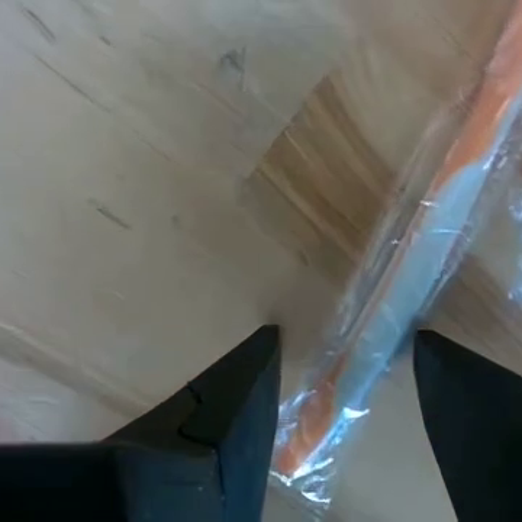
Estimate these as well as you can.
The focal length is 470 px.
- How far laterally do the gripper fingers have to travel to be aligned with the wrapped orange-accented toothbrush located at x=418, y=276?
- About 14 mm to the right, I think.
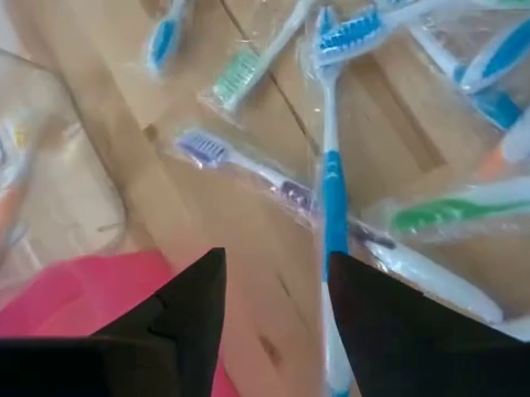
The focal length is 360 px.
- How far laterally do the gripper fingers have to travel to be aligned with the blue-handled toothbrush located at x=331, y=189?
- About 30 mm to the right, I think.
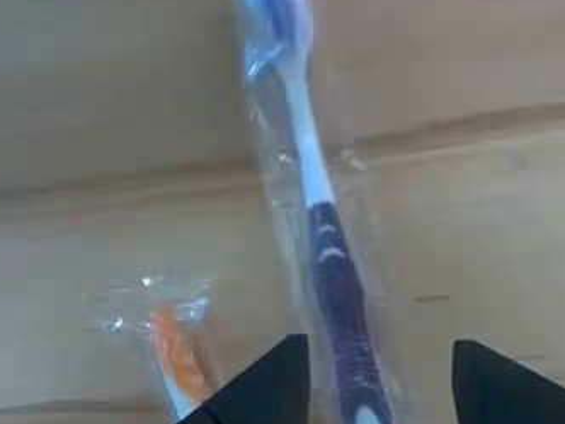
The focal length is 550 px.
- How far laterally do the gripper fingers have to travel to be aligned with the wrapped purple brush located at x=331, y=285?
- About 10 mm to the left, I think.
